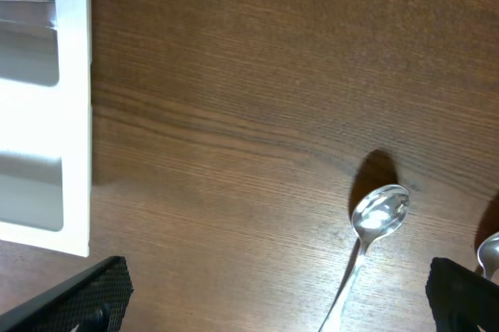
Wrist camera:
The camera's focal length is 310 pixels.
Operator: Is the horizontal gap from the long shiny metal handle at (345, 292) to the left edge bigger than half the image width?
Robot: yes
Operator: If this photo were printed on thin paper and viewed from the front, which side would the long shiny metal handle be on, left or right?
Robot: right
